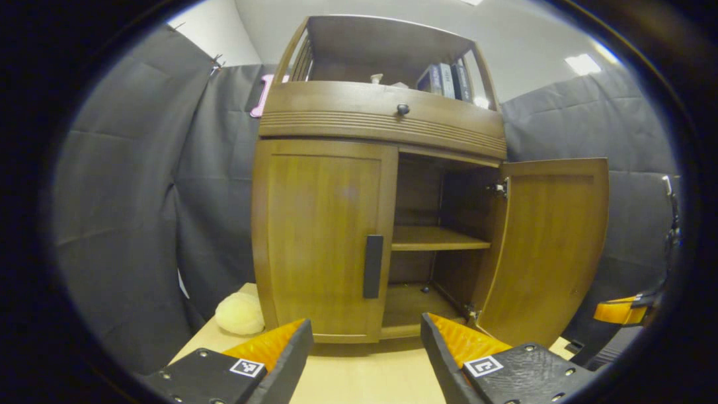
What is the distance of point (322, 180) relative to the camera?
0.398m

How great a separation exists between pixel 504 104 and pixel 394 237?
4.577 ft

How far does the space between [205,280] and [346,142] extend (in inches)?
42.11

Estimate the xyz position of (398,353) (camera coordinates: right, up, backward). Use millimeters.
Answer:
(116, -507, -466)

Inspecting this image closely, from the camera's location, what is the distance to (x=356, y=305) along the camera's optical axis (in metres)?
0.422

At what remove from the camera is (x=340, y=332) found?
1.398ft

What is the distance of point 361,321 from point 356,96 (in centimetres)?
57.3

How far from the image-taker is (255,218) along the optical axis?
38.7 cm

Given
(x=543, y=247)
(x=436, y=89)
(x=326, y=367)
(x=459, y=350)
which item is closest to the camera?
(x=459, y=350)

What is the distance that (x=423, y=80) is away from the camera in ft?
2.066

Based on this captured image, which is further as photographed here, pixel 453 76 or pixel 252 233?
pixel 453 76

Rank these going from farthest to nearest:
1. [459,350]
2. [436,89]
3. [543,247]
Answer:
[436,89]
[543,247]
[459,350]

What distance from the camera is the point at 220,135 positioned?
0.853 m

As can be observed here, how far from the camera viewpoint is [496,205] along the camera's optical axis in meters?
0.448

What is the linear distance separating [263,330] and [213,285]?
0.588 metres

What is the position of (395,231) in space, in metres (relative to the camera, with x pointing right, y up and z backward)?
(0.102, -0.093, -0.585)

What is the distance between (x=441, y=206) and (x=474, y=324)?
0.503 m

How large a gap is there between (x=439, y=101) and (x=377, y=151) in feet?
0.695

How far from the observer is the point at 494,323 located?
1.186ft

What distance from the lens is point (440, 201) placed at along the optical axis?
79.2 centimetres

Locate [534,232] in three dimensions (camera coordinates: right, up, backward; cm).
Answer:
(35.5, -6.3, -31.5)

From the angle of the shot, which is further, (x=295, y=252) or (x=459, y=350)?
(x=295, y=252)
